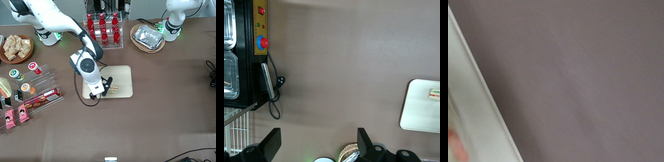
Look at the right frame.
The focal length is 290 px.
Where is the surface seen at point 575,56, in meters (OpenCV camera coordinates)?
(0.019, -0.024, 0.302)

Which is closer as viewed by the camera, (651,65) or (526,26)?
(526,26)

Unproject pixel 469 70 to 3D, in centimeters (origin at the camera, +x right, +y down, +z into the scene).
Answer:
(-8.9, -1.1, 28.4)

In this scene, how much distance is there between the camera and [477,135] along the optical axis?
0.287 meters

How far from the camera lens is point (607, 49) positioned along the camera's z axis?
0.307 meters

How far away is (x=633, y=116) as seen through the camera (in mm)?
313

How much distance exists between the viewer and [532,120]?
29.7 cm

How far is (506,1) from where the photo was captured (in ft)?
0.952

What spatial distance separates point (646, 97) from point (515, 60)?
0.467ft

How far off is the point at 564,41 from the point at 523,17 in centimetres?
4.8

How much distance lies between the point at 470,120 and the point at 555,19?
0.134 metres

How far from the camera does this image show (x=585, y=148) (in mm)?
306

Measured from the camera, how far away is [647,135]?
316mm

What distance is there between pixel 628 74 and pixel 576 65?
0.055 meters

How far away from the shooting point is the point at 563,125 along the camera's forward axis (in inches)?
11.89

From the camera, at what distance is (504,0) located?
0.951 ft

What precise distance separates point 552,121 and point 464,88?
0.318 ft

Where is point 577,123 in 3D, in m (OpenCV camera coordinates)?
(0.022, 0.045, 0.304)

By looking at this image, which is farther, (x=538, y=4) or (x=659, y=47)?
(x=659, y=47)

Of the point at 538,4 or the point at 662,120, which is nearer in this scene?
the point at 538,4

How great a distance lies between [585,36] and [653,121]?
0.377ft
